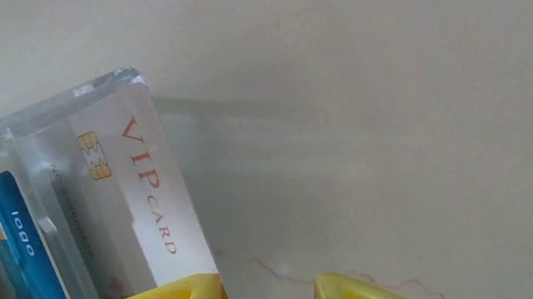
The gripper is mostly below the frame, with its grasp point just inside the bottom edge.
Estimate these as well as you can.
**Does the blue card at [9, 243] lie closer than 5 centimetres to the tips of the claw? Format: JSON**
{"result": false}

